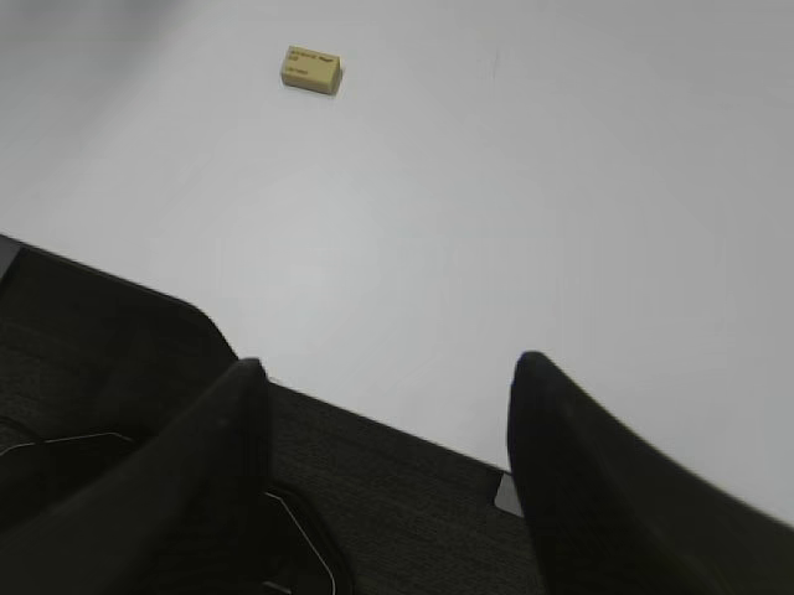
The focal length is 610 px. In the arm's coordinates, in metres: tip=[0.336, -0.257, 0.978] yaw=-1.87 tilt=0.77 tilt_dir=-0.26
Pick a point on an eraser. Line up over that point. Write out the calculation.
Eraser: at (307, 68)
Where the gripper would land: (405, 482)
Error right in the image ≈ -0.054 m
Error up in the image ≈ 0.221 m
Image right, in the arm's axes = (cos(yaw), sin(yaw)) = (cos(-1.87), sin(-1.87)) = (-0.295, -0.956)
Image up, in the arm's axes = (-sin(yaw), cos(yaw)) = (0.956, -0.295)
Move = error right * image right + error up * image up = -0.054 * (-0.295, -0.956) + 0.221 * (0.956, -0.295) = (0.227, -0.014) m
New position = tip + move = (0.336, -0.257) + (0.227, -0.014) = (0.563, -0.271) m
Length of the move = sqrt(0.227^2 + (-0.014)^2) = 0.227 m
Lined up before the move (within 0.02 m)? 0.227 >= 0.02, so no
